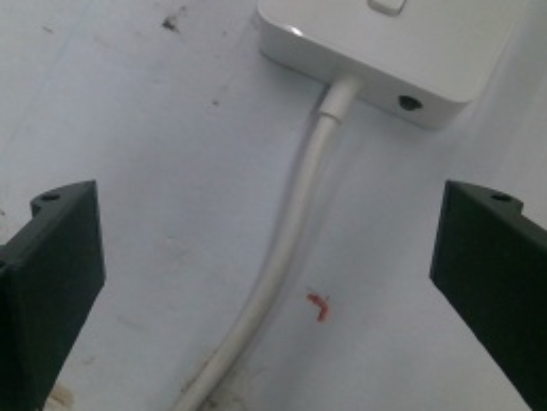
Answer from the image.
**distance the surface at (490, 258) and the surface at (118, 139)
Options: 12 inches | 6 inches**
6 inches

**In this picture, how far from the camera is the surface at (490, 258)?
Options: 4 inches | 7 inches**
4 inches

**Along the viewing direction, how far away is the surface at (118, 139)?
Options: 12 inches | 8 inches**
8 inches

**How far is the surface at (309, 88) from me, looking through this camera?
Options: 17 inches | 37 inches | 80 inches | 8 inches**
8 inches

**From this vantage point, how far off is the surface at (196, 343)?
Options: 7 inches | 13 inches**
7 inches

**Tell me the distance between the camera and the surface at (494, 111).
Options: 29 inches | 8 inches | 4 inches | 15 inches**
8 inches

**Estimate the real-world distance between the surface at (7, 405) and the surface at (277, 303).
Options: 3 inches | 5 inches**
5 inches

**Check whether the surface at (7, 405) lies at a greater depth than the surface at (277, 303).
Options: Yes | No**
No

